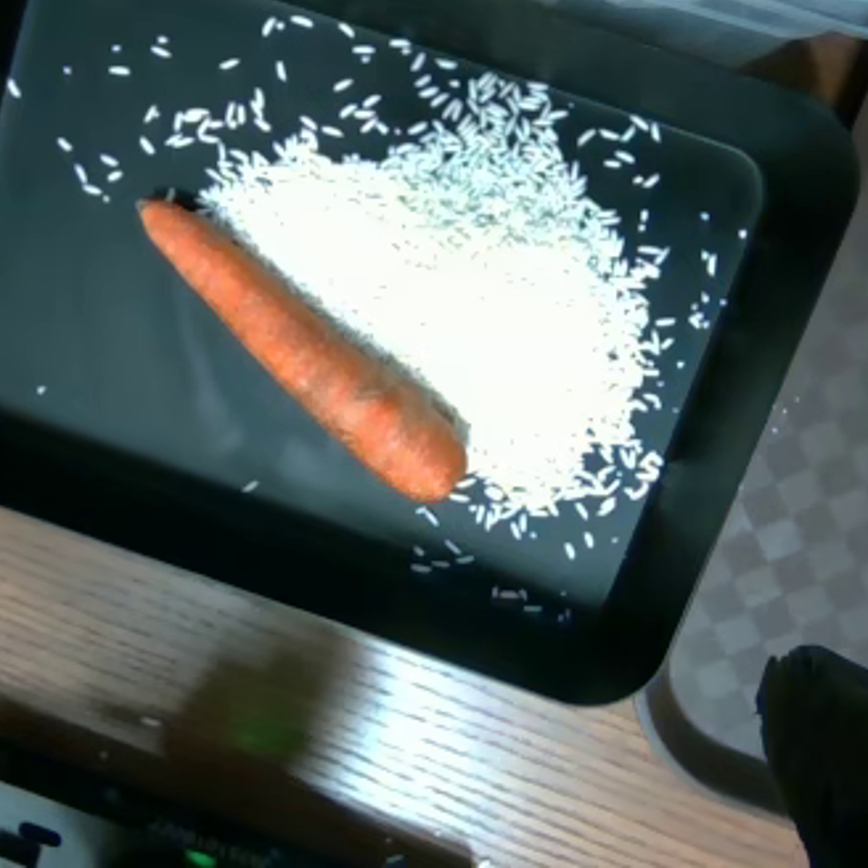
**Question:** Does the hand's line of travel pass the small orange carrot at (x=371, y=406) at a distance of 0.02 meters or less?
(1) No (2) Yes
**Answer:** (1)

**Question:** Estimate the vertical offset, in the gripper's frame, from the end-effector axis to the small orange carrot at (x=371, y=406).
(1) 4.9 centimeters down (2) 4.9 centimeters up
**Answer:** (1)

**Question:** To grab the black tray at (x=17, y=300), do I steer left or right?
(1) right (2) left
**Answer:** (2)

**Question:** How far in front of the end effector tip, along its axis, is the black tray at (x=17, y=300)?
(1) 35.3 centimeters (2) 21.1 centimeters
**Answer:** (2)

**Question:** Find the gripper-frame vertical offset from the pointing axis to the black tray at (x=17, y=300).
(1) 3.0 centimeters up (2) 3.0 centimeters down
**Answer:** (2)

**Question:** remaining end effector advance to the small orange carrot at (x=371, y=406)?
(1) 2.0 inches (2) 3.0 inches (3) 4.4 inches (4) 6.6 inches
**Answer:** (4)

